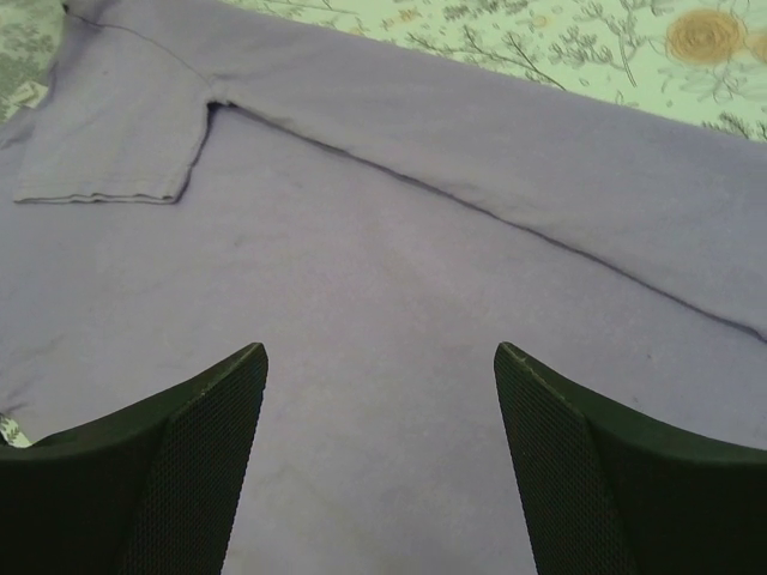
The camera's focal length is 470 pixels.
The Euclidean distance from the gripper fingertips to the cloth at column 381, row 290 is 14 cm.
